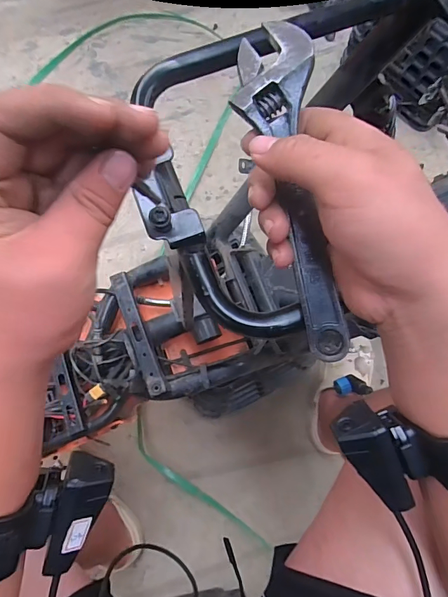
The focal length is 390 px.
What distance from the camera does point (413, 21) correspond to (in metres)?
0.315

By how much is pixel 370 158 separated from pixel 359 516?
0.303 metres

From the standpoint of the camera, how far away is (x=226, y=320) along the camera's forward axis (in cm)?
24.2

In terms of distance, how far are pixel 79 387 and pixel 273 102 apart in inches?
18.69

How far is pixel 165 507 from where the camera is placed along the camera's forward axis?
2.472 ft

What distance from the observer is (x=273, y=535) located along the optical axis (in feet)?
2.515

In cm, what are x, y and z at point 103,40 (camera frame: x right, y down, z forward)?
(-32.5, -69.3, 105.6)

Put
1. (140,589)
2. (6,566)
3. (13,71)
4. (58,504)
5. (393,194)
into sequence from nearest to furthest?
(393,194) → (6,566) → (58,504) → (140,589) → (13,71)

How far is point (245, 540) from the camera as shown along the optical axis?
750 millimetres

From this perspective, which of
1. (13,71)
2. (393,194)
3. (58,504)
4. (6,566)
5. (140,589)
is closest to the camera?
(393,194)

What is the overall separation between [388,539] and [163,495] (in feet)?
1.773

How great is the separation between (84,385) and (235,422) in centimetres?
35.3

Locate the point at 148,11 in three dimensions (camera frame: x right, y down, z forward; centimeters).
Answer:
(-20.7, -79.2, 108.2)

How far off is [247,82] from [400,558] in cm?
36.1

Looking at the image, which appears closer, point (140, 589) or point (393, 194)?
point (393, 194)

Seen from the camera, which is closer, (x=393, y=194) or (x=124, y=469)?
(x=393, y=194)

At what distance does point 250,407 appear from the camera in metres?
0.814

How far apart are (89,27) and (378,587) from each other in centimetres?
129.7

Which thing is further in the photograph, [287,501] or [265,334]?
[287,501]

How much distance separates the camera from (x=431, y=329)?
0.193 metres

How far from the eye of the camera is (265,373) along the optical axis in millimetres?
659

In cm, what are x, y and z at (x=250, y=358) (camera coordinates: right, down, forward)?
(3.7, 8.2, 54.1)

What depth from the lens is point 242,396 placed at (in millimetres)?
682
